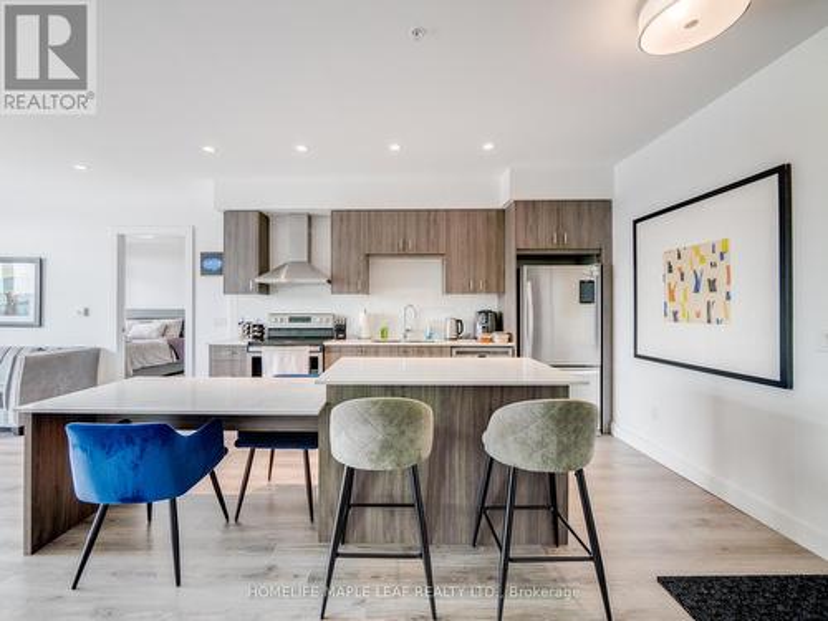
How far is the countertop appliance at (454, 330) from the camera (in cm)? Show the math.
Opposite edges: (453, 317), (453, 340)
Physical size: about 26.0 cm
Apparent size = 340 - 317 = 23 px
Focal length: about 420 px
Distance from the camera = focal length * physical size / apparent size = 420 * 26.0 / 23 = 474.8 cm
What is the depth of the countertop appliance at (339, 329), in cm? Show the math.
Opposite edges: (340, 315), (340, 340)
Physical size: about 28.9 cm
Apparent size = 340 - 315 = 25 px
Distance from the camera = focal length * physical size / apparent size = 420 * 28.9 / 25 = 485.5 cm
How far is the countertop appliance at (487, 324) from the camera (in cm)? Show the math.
Opposite edges: (474, 322), (502, 322)
Physical size: about 31.9 cm
Apparent size = 502 - 474 = 28 px
Distance from the camera = focal length * physical size / apparent size = 420 * 31.9 / 28 = 478.5 cm
